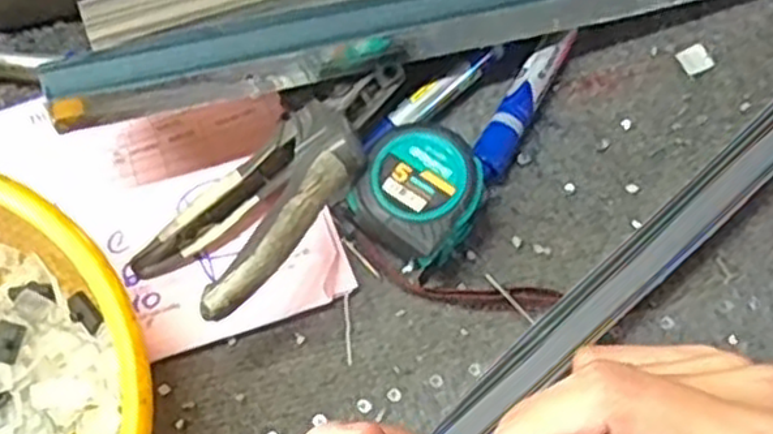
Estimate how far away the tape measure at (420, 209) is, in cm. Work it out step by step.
Endpoints: (460, 136), (374, 241)
Real span: about 6.9 cm
Span in the image = sqrt((460 - 374)^2 + (241 - 136)^2) = 136 px
Focal length: about 870 px
Distance = focal length * real span / span in the image = 870 * 6.9 / 136 = 44.1 cm
